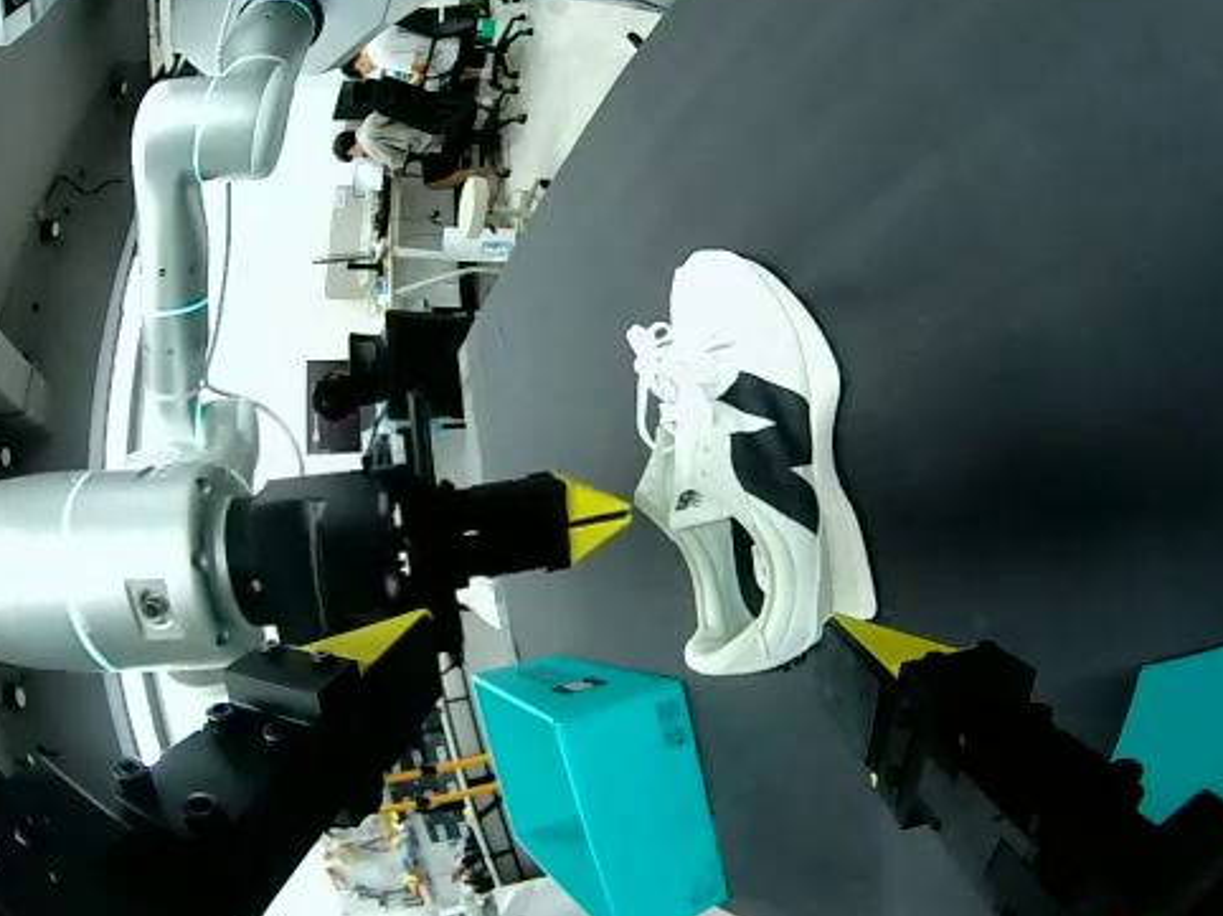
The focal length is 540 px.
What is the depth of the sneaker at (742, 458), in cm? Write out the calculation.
Physical size ~ 12.0 cm
Endpoints: (643, 475), (831, 444)
Size in the image = sqrt((831 - 643)**2 + (475 - 444)**2) = 191 px
Depth = focal length * physical size / size in the image = 540 * 12.0 / 191 = 33.9 cm
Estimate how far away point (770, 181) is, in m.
0.368
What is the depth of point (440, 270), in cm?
329.4
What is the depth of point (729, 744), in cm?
43.2
